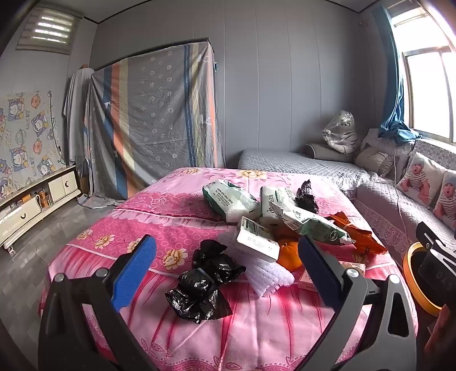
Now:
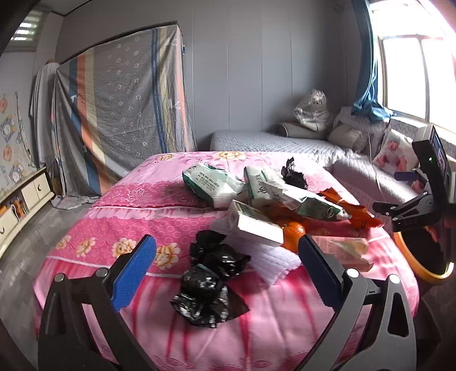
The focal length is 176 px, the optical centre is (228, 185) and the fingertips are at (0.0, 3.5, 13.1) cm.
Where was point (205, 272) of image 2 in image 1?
[202, 275]
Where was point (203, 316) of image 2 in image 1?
[190, 312]
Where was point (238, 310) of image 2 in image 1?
[222, 312]
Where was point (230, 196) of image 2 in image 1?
[242, 213]
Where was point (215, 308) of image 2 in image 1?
[203, 307]
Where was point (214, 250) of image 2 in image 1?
[214, 258]
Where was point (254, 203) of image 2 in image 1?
[262, 221]
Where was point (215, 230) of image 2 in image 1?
[218, 241]
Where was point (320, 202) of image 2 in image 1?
[323, 225]
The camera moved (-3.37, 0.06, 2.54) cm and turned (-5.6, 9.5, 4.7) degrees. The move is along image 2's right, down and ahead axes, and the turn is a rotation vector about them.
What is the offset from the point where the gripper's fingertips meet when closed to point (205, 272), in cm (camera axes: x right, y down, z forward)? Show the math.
In image 1: (202, 275)
Lens distortion: large, but it has little effect on this depth
With the camera's turn undone = (202, 275) rotated by (5.6, -9.5, -4.7) degrees = (180, 260)
Disparity in x = 180 - 205 = -25 px
Pixels from centre = 180 - 228 = -48 px
Depth = (focal length × move right - pixels from centre × move ahead) / disparity = (176 × (-3.37) - (-48) × 2.54) / (-25) = (-593.12 - (-121.92)) / (-25) = -471.2 / (-25) = 18.8 cm
Right of the camera ≈ -2.7 cm
Down from the camera ≈ 10.2 cm
From the fingertips = (right, down, depth) - fingertips = (-2.7, 10.2, 18.8) - (0.0, 3.5, 13.1) = (-2.7, 6.7, 5.7) cm
If I closed now, would that point be between the fingertips? no
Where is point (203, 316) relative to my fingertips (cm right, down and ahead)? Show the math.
In image 1: (190, 312)
Lens distortion: large, but it has little effect on this depth
With the camera's turn undone = (190, 312) rotated by (5.6, -9.5, -4.7) degrees = (172, 296)
Disparity in x = 172 - 203 = -31 px
Pixels from centre = 172 - 228 = -56 px
Depth = (focal length × move right - pixels from centre × move ahead) / disparity = (176 × (-3.37) - (-56) × 2.54) / (-31) = (-593.12 - (-142.24)) / (-31) = -450.88 / (-31) = 14.5 cm
Right of the camera ≈ -2.6 cm
Down from the camera ≈ 13.8 cm
From the fingertips = (right, down, depth) - fingertips = (-2.6, 13.8, 14.5) - (0.0, 3.5, 13.1) = (-2.6, 10.3, 1.4) cm
If I closed now, would that point be between the fingertips? no
